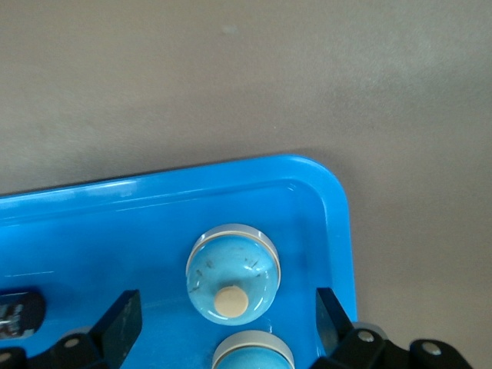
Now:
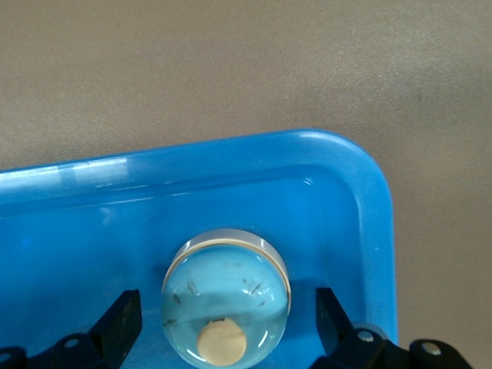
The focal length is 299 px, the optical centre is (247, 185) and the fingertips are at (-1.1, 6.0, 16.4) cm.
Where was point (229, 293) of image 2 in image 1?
[235, 268]
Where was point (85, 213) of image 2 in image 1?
[118, 215]
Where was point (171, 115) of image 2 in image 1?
[190, 141]
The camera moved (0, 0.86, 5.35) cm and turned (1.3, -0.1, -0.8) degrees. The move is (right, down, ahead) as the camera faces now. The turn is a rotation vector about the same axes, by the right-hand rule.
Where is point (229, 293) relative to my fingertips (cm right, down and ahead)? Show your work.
Same point in image 1: (235, 268)
Lens distortion: small
Corrected for the turn = (235, 268) rotated by (-1.3, 0.1, 0.8) degrees = (234, 275)
Disparity in y = 275 - 293 = -18 px
Pixels from centre = 275 - 185 = 90 px
Depth = (focal length * move down - pixels from centre * move ahead) / disparity = (299 * 0.86 - 90 * 5.35) / (-18) = (257.14 - 481.5) / (-18) = -224.36 / (-18) = 12.5 cm
Right of the camera = (x - centre x) * depth / focal length = (229 - 247) * 12.5 / 299 = -0.8 cm
Down from the camera = (y - centre y) * depth / focal length = (293 - 185) * 12.5 / 299 = 4.5 cm
From the fingertips = (right, down, depth) - fingertips = (-0.8, 4.5, 12.5) - (-1.1, 6.0, 16.4) = (0.3, -1.5, -3.9) cm
If I closed now, would that point be between the fingertips? no
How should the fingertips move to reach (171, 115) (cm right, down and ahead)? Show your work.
Same point in image 1: (190, 141)
Lens distortion: small
Corrected for the turn = (190, 141) rotated by (-1.3, 0.1, 0.8) degrees = (191, 147)
Disparity in y = 147 - 115 = 32 px
Pixels from centre = 147 - 185 = -38 px
Depth = (focal length * move down - pixels from centre * move ahead) / disparity = (299 * 0.86 - (-38) * 5.35) / 32 = (257.14 - (-203.3)) / 32 = 460.44 / 32 = 14.4 cm
Right of the camera = (x - centre x) * depth / focal length = (171 - 247) * 14.4 / 299 = -3.7 cm
Down from the camera = (y - centre y) * depth / focal length = (115 - 185) * 14.4 / 299 = -3.4 cm
From the fingertips = (right, down, depth) - fingertips = (-3.7, -3.4, 14.4) - (-1.1, 6.0, 16.4) = (-2.6, -9.4, -2.0) cm
If I closed now, would that point be between the fingertips? no
